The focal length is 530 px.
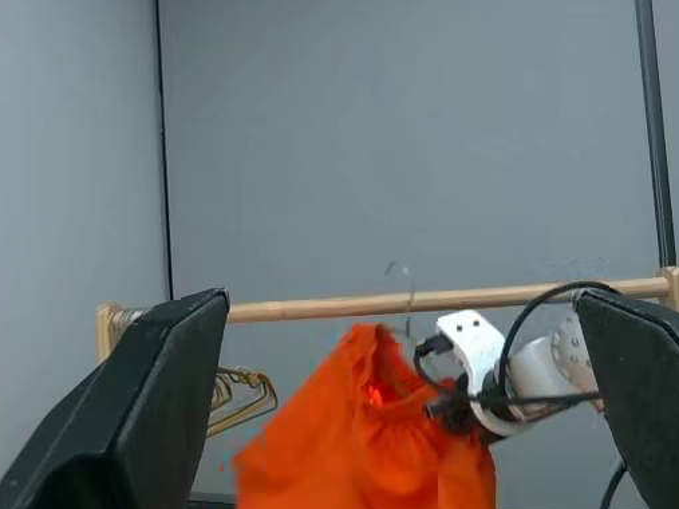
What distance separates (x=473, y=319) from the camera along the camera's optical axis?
17.98 inches

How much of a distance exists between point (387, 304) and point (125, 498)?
55.2cm

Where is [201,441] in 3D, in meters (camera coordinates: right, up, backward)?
(-0.023, -0.031, -0.087)

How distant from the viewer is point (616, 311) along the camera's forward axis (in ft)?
0.299

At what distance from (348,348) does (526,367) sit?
0.624 ft

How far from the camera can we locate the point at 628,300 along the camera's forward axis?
0.301ft

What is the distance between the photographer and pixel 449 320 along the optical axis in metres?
0.460

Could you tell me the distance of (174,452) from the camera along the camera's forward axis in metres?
0.074

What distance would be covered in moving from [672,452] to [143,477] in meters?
0.073

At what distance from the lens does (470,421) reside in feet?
1.392

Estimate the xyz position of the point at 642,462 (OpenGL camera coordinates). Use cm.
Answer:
(4.9, -3.3, -8.1)

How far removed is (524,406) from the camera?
38.5 cm

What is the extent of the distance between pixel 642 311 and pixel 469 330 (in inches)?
14.60

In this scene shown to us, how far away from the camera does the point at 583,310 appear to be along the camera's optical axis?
10.4 cm

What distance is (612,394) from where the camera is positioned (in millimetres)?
92

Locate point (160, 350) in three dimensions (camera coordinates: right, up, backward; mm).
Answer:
(-25, -14, -74)
